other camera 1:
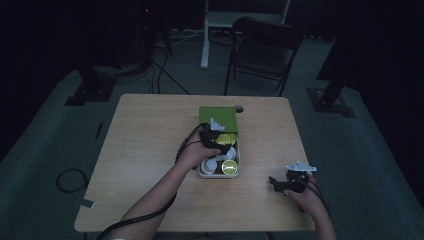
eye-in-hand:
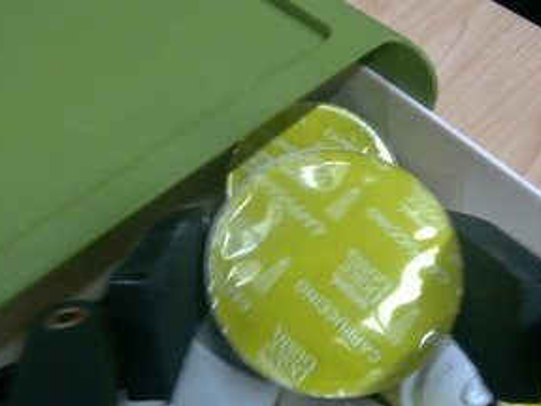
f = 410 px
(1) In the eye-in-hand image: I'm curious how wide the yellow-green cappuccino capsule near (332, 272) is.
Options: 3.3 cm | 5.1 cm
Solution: 5.1 cm
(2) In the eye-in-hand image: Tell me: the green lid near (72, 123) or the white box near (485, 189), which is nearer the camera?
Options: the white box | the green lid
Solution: the green lid
